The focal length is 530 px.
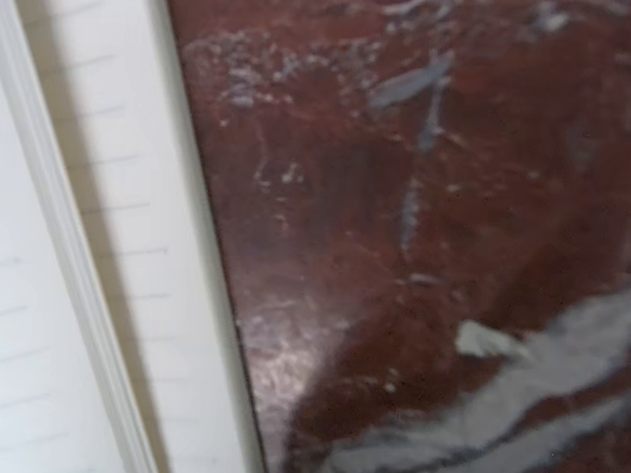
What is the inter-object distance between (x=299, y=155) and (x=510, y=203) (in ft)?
0.11

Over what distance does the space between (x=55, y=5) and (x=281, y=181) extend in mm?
47

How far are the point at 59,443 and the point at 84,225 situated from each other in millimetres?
41

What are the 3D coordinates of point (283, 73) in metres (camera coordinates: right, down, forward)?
(-0.005, -0.024, 0.083)

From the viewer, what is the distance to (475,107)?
77mm

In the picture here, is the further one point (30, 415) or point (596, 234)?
point (30, 415)

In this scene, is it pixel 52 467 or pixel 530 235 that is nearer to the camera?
pixel 530 235

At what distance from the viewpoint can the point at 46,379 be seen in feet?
0.32

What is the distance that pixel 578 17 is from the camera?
0.230 ft

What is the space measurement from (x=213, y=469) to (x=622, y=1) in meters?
0.10

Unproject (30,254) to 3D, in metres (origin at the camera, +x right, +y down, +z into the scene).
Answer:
(-0.051, 0.003, 0.092)

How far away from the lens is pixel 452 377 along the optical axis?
8.9 cm

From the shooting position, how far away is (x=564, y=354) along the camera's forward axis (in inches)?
3.28

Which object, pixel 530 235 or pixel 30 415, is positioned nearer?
pixel 530 235

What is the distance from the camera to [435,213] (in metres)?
0.08

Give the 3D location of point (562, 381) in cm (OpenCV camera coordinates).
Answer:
(3.8, 2.0, 8.4)

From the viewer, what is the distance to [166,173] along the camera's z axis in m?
0.09

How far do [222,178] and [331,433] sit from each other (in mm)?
48

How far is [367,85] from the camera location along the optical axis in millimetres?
80

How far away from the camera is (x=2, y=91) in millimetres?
84
